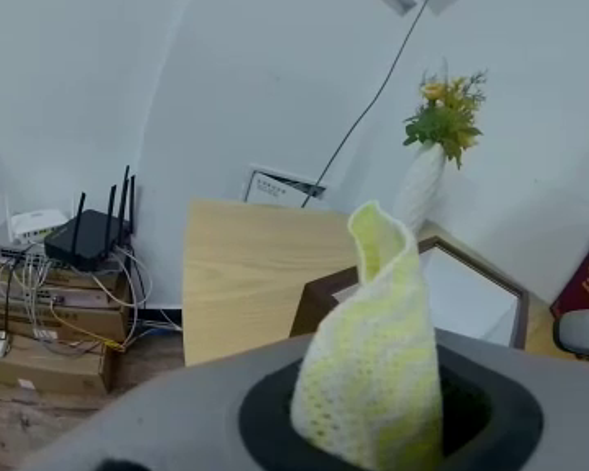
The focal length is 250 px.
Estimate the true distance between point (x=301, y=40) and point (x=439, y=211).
Between point (x=301, y=40) and point (x=439, y=211), the distance is 0.689 m.
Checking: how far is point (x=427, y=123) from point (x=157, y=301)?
From point (x=427, y=123) to point (x=157, y=301) it is 1.115 m.
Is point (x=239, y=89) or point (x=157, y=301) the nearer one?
Of point (x=239, y=89) and point (x=157, y=301), the one in front from the camera's view is point (x=239, y=89).
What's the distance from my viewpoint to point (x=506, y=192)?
From the viewpoint of this photo, point (x=506, y=192) is 0.432 m away.
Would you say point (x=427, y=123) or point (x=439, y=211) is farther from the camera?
Of the two, point (x=427, y=123) and point (x=439, y=211), the farther is point (x=439, y=211).
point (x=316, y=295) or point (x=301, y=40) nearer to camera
Checking point (x=316, y=295) against point (x=301, y=40), the one with less depth is point (x=316, y=295).
